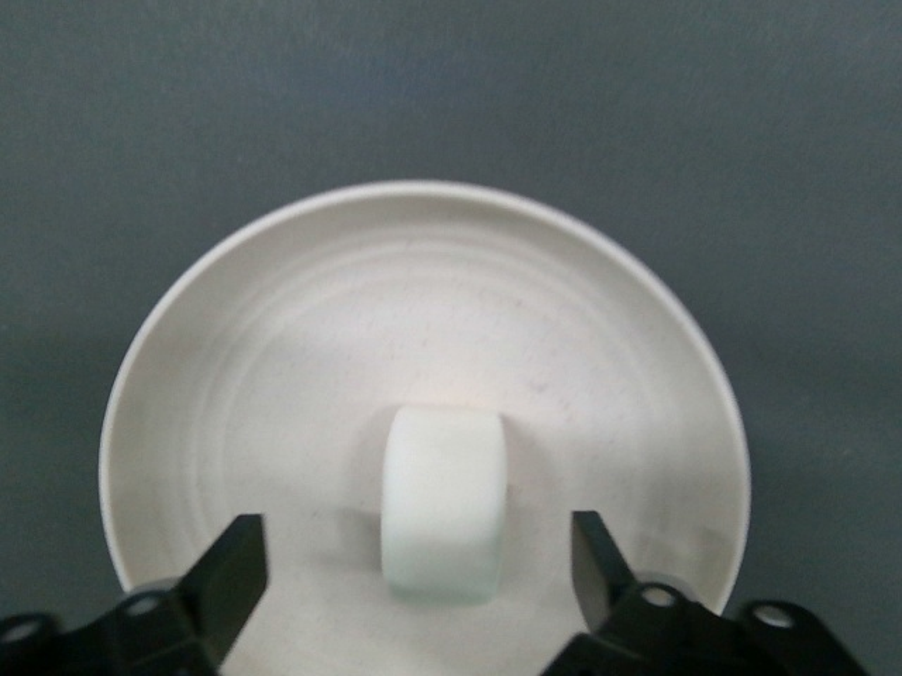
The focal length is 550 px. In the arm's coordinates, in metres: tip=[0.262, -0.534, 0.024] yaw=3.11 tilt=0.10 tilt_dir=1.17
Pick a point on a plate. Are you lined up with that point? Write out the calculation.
Plate: at (212, 324)
Going straight down, the gripper lands at: (423, 535)
Offset right in the image ~ -0.065 m
Offset up in the image ~ 0.068 m
Image right, in the arm's axes = (cos(yaw), sin(yaw)) = (cos(3.11), sin(3.11)) = (-1.000, 0.032)
Image up, in the arm's axes = (-sin(yaw), cos(yaw)) = (-0.032, -1.000)
Move = offset right * image right + offset up * image up = -0.065 * (-1.000, 0.032) + 0.068 * (-0.032, -1.000) = (0.063, -0.070) m
New position = tip + move = (0.262, -0.534) + (0.063, -0.070) = (0.325, -0.604) m
Distance to move = sqrt(0.063**2 + (-0.070)**2) = 0.094 m
Lined up (within 0.02 m)? 0.094 >= 0.02, so no
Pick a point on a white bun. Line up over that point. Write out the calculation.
White bun: at (443, 496)
Going straight down, the gripper lands at: (423, 535)
Offset right in the image ~ 0.007 m
Offset up in the image ~ 0.013 m
Image right, in the arm's axes = (cos(yaw), sin(yaw)) = (cos(3.11), sin(3.11)) = (-1.000, 0.032)
Image up, in the arm's axes = (-sin(yaw), cos(yaw)) = (-0.032, -1.000)
Move = offset right * image right + offset up * image up = 0.007 * (-1.000, 0.032) + 0.013 * (-0.032, -1.000) = (-0.007, -0.013) m
New position = tip + move = (0.262, -0.534) + (-0.007, -0.013) = (0.255, -0.547) m
Distance to move = sqrt((-0.007)**2 + (-0.013)**2) = 0.015 m
Already lined up (within 0.02 m)? 0.015 < 0.02, so yes
